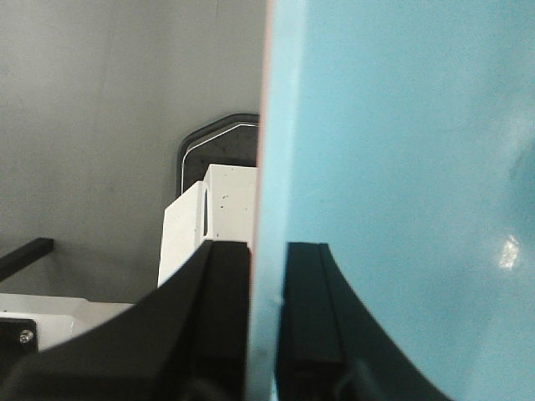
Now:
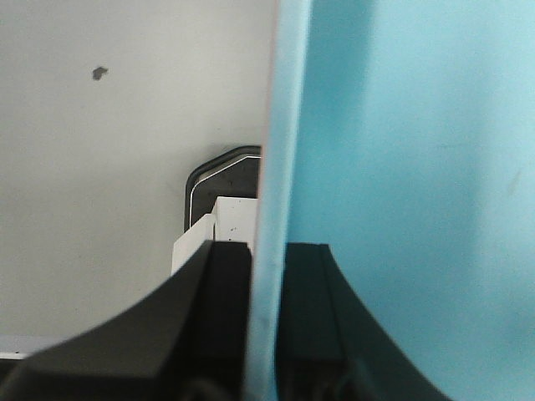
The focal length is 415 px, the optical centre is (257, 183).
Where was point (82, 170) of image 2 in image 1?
[66, 130]
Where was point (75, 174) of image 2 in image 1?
[59, 135]
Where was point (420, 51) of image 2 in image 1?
out of view
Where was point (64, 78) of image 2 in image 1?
[47, 35]
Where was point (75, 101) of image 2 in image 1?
[59, 59]
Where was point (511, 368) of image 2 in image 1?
[496, 291]
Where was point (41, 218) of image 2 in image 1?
[24, 179]
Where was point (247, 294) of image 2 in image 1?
on the gripper
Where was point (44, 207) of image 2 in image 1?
[28, 168]
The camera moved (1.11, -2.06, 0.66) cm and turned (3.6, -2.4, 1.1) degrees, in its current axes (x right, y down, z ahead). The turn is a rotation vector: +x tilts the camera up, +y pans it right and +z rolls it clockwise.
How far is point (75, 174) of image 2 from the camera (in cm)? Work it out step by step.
Match in image 1: (59, 135)
Lens distortion: small
Corrected for the turn = (59, 135) rotated by (-3.6, 2.4, -1.1) degrees = (80, 165)
Parallax in y = 165 − 174 = -9 px, too small to triangulate
Depth ≈ 101.7 cm
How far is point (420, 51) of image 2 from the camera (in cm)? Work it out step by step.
Match in image 1: out of view, so can't triangulate
Depth ≈ 16.8 cm
